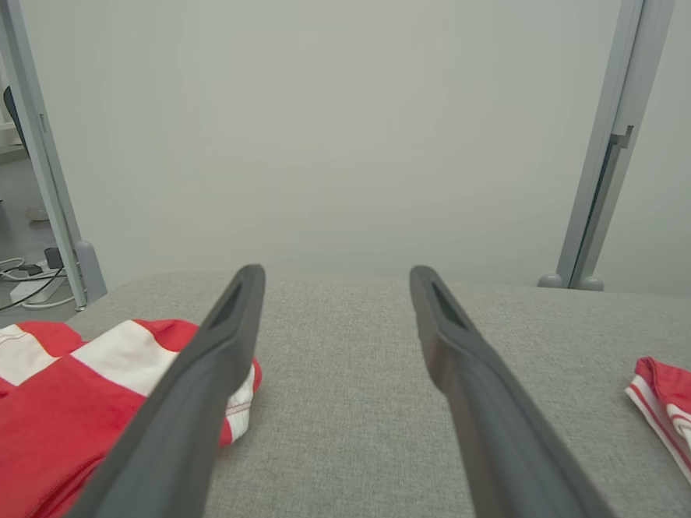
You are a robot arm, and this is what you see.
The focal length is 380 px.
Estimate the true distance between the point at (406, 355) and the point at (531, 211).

~46.3 cm

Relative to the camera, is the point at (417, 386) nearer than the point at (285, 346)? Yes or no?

yes

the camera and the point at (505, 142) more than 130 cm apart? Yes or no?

no

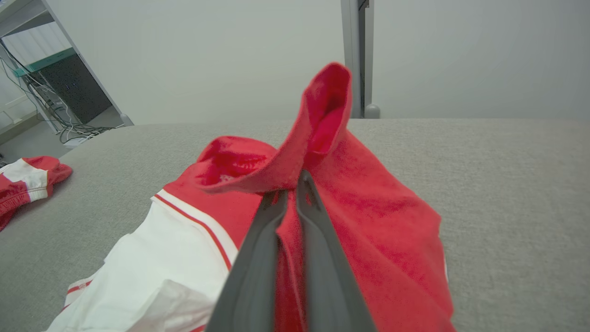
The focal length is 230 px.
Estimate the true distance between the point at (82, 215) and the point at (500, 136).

~52.2 cm

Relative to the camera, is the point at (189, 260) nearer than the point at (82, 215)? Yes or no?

yes

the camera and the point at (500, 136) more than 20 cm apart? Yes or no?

yes

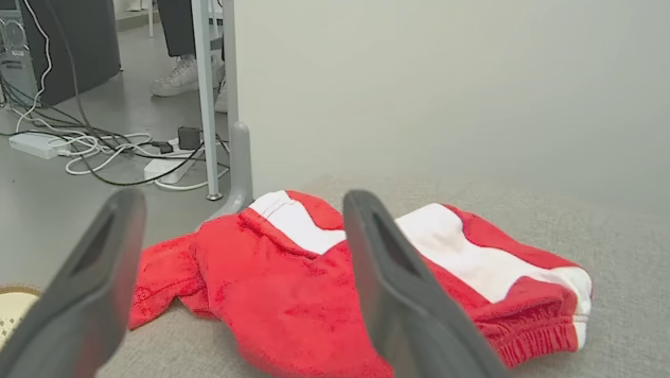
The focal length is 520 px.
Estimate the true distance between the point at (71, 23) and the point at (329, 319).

~192.6 cm

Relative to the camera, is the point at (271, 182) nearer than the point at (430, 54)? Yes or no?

no

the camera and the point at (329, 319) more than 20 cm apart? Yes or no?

yes

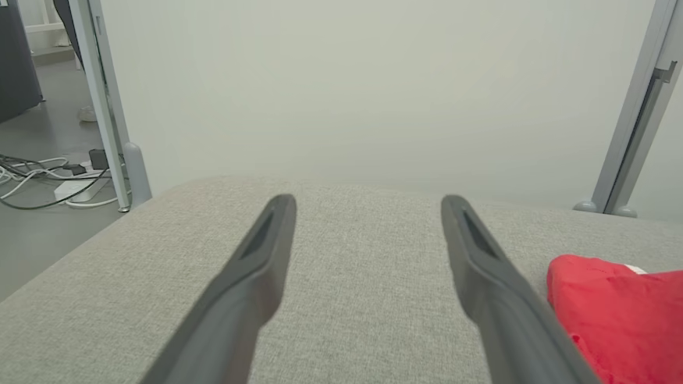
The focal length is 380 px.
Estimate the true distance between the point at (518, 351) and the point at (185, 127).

~86.7 cm

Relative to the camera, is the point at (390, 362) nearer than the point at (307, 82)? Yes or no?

yes

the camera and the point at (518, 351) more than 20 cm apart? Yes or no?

no

